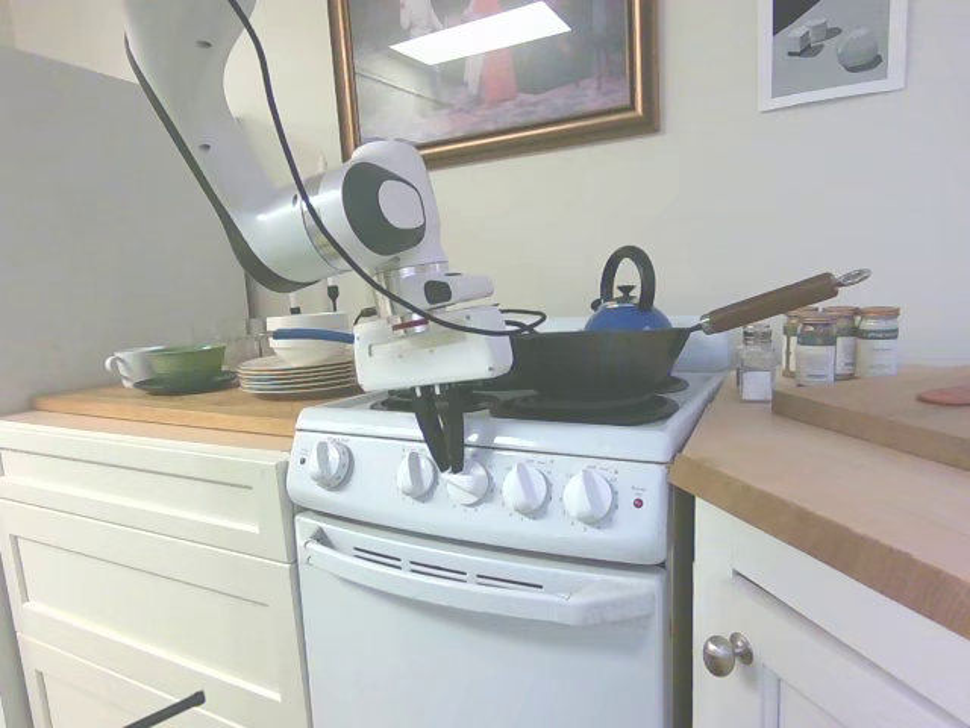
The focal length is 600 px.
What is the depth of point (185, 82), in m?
0.472
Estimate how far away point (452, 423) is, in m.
0.650
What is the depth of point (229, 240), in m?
0.565
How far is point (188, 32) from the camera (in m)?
0.432
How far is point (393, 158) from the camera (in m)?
0.593
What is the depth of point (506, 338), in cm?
60.9
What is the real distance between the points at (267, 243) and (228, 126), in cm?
10.6
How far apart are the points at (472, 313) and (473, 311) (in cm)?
0.2
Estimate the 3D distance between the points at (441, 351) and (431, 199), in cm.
15.8
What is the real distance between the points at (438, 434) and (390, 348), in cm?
11.0
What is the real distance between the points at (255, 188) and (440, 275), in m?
0.193
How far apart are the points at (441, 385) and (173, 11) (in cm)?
38.7
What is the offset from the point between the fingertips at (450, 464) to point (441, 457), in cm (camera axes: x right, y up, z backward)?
-1.0, 0.9, 0.6
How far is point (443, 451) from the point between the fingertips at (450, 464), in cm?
2.2
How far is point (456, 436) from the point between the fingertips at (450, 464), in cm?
3.5
